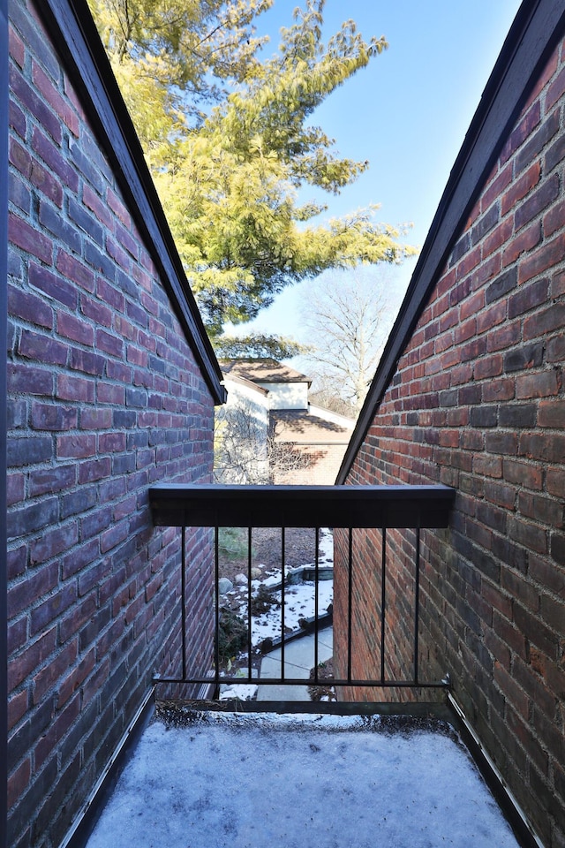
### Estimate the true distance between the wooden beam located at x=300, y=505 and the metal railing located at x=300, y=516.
I'd say 0.05 metres.

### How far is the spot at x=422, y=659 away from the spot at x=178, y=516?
Just about 1.34 metres.

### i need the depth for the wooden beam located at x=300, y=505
Roughly 2.12 metres.

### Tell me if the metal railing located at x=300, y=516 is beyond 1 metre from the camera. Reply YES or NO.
YES

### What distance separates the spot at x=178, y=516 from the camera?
2.20 metres or so.

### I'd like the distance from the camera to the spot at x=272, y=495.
Estimated at 2.10 metres.

